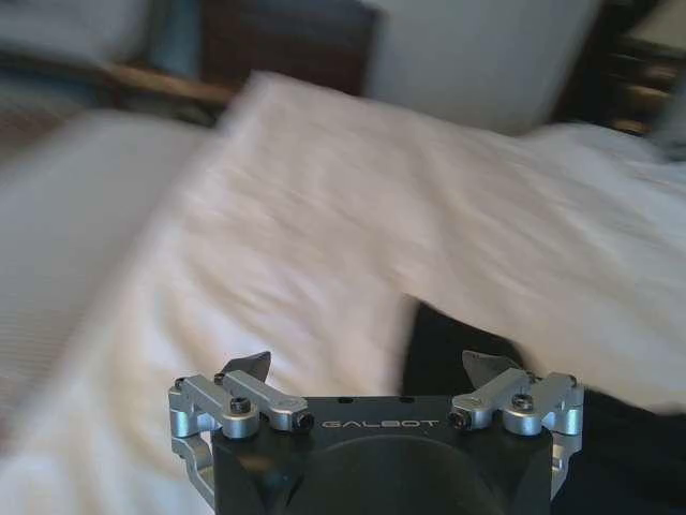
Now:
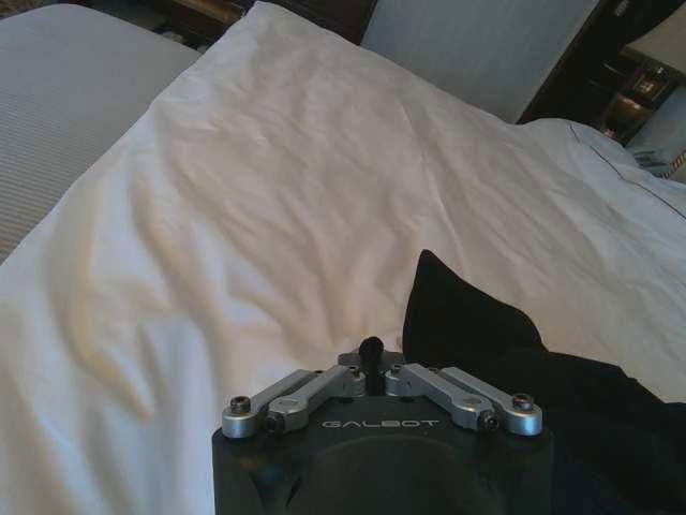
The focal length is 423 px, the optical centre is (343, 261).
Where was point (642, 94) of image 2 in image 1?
[655, 80]
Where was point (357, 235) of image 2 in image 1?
[352, 292]
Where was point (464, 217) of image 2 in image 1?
[460, 253]
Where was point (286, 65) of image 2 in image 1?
[288, 139]
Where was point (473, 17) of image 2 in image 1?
[473, 40]
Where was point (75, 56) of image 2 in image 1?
[114, 164]
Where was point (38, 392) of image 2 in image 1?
[94, 468]
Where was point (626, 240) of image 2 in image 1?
[639, 243]
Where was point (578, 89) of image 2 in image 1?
[594, 85]
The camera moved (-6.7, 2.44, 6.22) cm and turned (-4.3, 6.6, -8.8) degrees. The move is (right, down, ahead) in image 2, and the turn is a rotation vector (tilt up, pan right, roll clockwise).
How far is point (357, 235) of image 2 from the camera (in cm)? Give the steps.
Same point in image 1: (352, 292)
Lens distortion: small
With the camera's turn undone = (352, 292) rotated by (4.3, -6.6, 8.8) degrees = (301, 258)
Shift in x = 301 - 357 = -56 px
Pixels from centre = 301 - 343 = -42 px
Depth = (focal length * move right - pixels from centre * move ahead) / shift = (423 * (-6.7) - (-42) * 6.22) / (-56) = (-2834.1 - (-261.24)) / (-56) = -2572.86 / (-56) = 45.9 cm
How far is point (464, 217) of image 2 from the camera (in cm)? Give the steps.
Same point in image 1: (460, 253)
Lens distortion: small
With the camera's turn undone = (460, 253) rotated by (4.3, -6.6, 8.8) degrees = (412, 236)
Shift in x = 412 - 464 = -52 px
Pixels from centre = 412 - 343 = 69 px
Depth = (focal length * move right - pixels from centre * move ahead) / shift = (423 * (-6.7) - 69 * 6.22) / (-52) = (-2834.1 - 429.18) / (-52) = -3263.28 / (-52) = 62.8 cm
